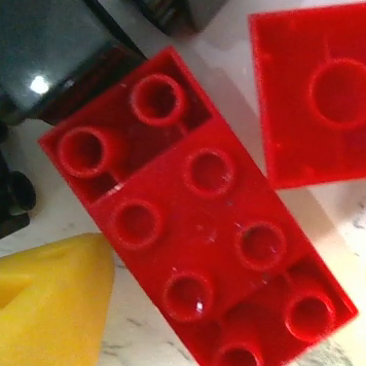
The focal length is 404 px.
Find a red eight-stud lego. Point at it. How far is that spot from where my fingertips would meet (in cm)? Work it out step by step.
Where the fingertips would meet: at (240, 255), depth ≈ 9.5 cm
Red eight-stud lego: at (201, 224), depth ≈ 7.1 cm
Ahead = object depth − fingertip depth = 7.1 − 9.5 = -2.4 cm
Right of the fingertips ≈ -0.7 cm
Down from the fingertips ≈ -1.3 cm
Straight-line distance = √(ahead² + right² + down²) = √((-2.4)² + (-0.7)² + (-1.3)²) = 2.8 cm
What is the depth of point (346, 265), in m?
0.096
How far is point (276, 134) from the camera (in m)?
0.072
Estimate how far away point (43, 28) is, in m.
0.062
